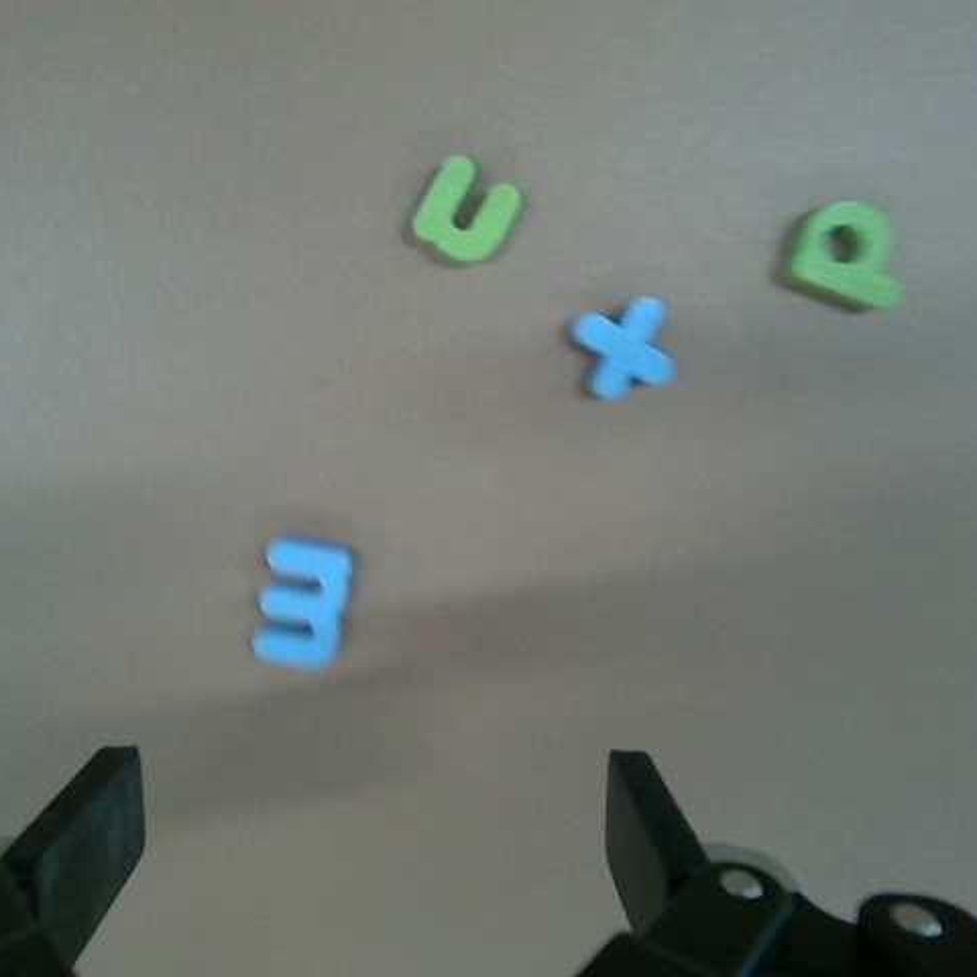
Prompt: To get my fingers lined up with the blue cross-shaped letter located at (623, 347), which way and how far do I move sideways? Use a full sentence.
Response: Seen from the wrist camera, the blue cross-shaped letter located at (623, 347) is offset from the fingertips by 6.6 centimeters right.

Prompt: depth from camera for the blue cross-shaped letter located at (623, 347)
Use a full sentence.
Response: The camera is separated from the blue cross-shaped letter located at (623, 347) by 22.1 centimeters.

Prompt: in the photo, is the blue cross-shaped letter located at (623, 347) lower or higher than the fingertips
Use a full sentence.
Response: The blue cross-shaped letter located at (623, 347) is higher in the photo.

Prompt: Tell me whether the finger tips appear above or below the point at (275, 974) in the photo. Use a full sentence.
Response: The finger tips appear above the point at (275, 974) in the photo.

